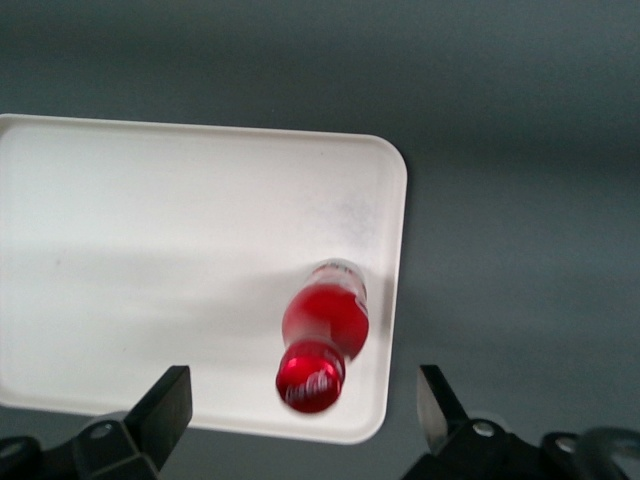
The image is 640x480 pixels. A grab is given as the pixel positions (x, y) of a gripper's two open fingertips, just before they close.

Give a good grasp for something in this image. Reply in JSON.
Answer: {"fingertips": [[263, 345], [366, 368]]}

